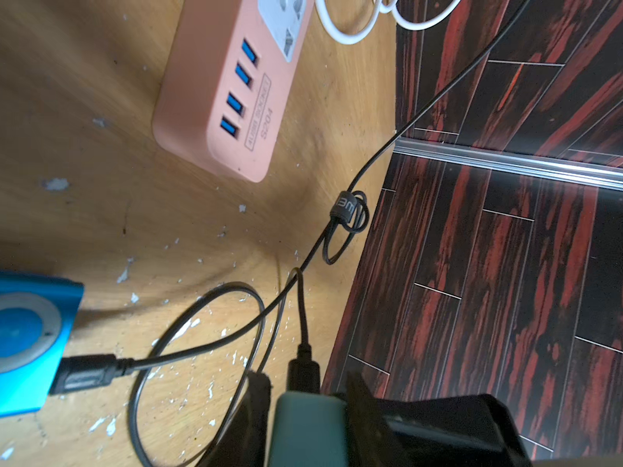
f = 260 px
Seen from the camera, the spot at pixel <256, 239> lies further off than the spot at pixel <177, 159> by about 8 cm.
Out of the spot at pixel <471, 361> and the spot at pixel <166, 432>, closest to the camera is the spot at pixel <166, 432>.
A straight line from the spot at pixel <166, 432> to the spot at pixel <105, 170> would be 16 cm long.
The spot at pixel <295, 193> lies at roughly 25 cm from the camera.
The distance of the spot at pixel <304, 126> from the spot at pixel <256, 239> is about 10 cm.
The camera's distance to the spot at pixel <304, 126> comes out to 23 cm.
